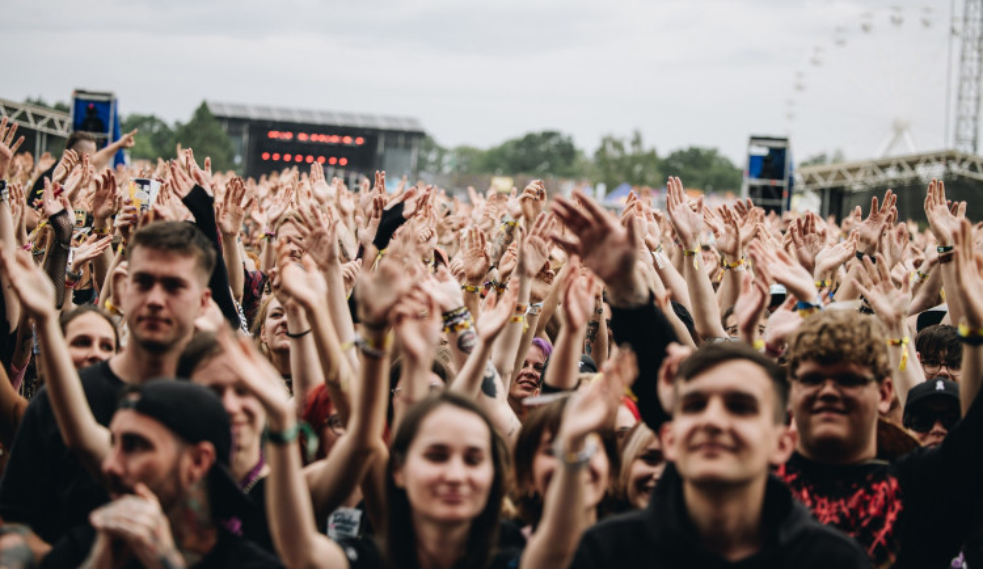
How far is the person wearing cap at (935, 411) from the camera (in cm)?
417.2
